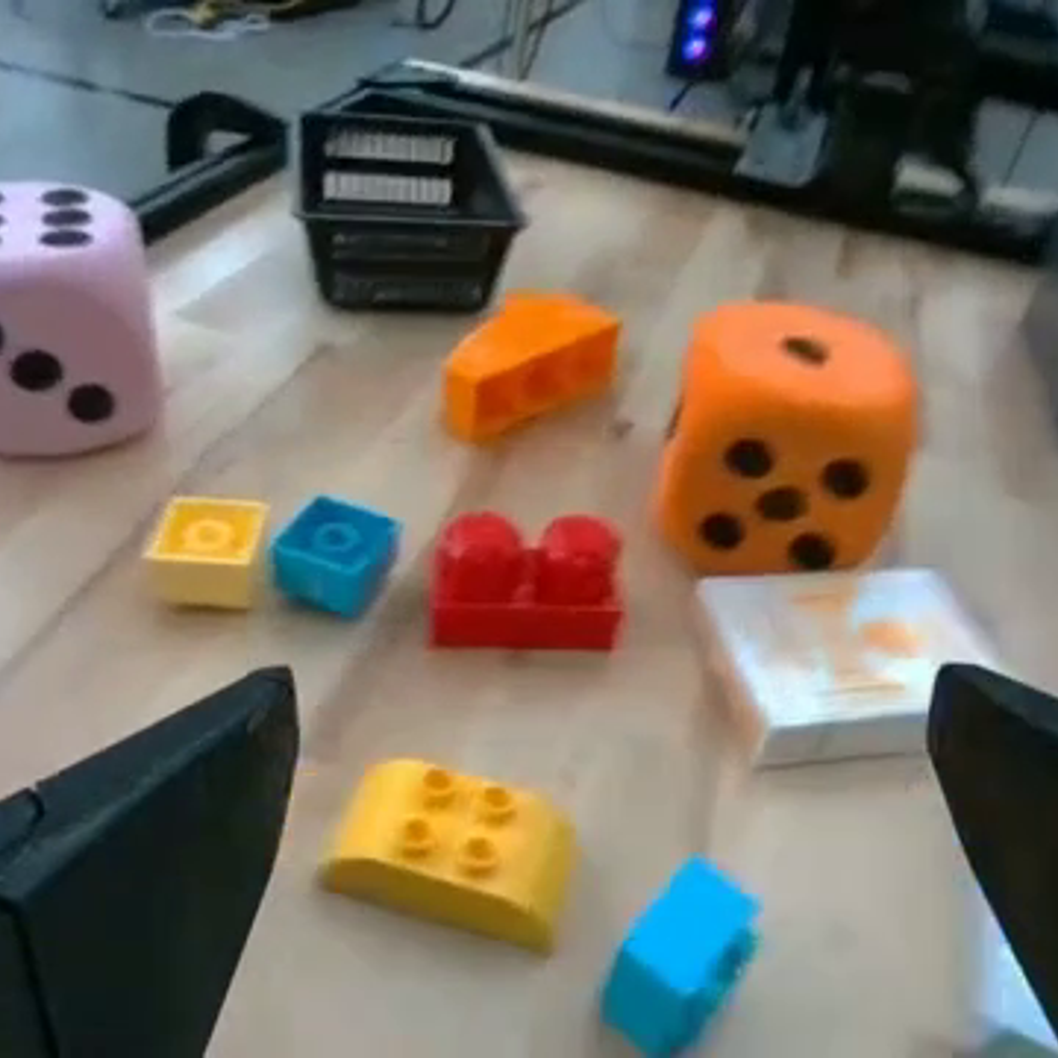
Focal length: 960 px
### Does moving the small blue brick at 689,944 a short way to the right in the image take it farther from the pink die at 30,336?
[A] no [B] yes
B

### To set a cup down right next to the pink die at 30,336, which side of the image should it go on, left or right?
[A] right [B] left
B

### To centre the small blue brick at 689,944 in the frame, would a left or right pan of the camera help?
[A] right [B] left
A

